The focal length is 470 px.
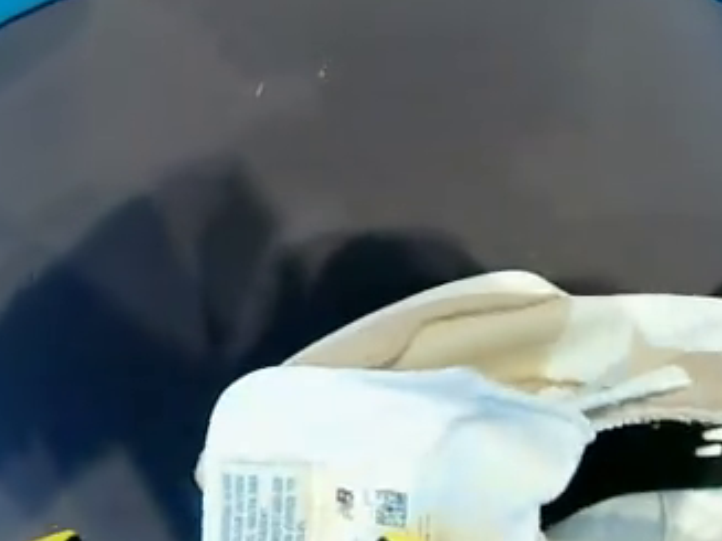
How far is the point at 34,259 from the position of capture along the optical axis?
0.584 ft

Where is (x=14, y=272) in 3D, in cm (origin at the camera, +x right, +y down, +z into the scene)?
(-16.0, -0.6, 17.7)

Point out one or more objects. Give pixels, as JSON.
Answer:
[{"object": "pulled-out tongue", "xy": [301, 484]}]

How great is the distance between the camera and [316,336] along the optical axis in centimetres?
18.1

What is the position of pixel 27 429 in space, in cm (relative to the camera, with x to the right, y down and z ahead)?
(-15.5, 7.1, 16.9)

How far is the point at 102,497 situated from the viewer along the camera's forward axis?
16.8 centimetres

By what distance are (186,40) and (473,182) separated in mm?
142

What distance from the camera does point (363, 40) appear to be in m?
0.194

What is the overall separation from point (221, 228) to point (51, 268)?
0.083 meters

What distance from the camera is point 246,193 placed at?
0.185 meters

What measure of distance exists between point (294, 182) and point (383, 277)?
5.1cm

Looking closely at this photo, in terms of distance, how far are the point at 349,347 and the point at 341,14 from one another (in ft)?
0.493

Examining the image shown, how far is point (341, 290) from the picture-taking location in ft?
0.598

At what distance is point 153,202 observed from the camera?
0.183 metres

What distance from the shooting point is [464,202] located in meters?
0.188

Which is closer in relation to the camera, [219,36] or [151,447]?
[151,447]

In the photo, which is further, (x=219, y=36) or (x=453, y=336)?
(x=219, y=36)
